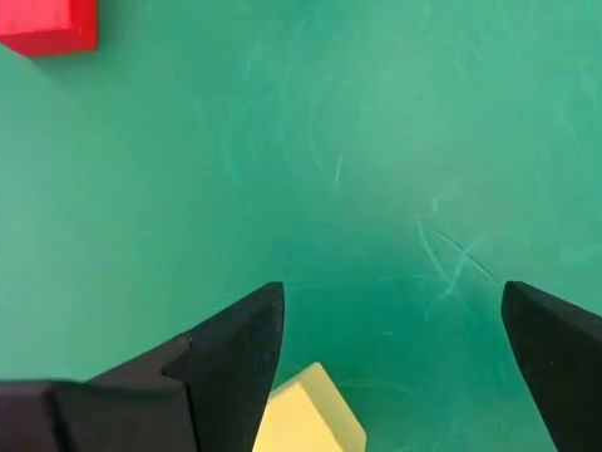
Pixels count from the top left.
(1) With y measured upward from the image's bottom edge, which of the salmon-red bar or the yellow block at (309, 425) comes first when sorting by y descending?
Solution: the salmon-red bar
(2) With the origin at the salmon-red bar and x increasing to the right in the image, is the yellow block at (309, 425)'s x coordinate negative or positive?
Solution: positive
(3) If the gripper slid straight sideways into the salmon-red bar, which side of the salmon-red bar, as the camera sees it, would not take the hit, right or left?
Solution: left
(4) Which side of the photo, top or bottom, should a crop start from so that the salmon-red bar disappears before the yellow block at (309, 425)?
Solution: top
